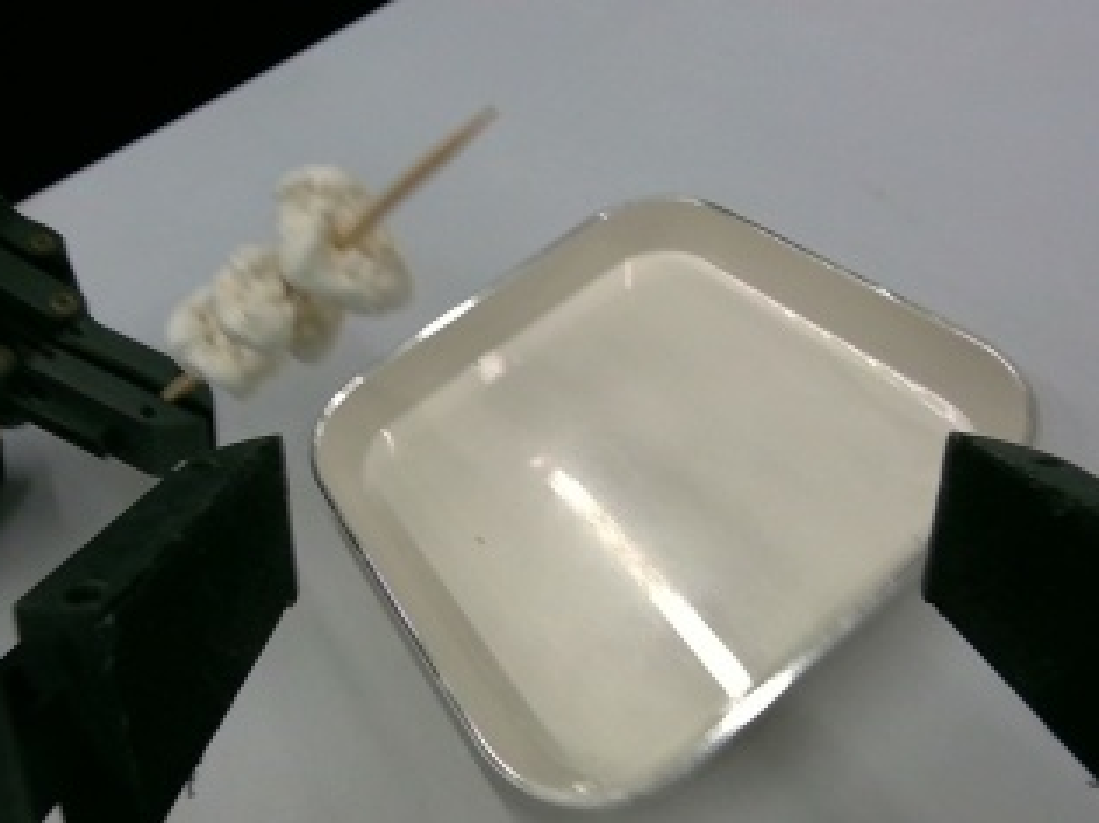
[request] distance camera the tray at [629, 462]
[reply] It's 207 millimetres away.
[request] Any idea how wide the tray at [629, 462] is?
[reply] It measures about 150 millimetres.
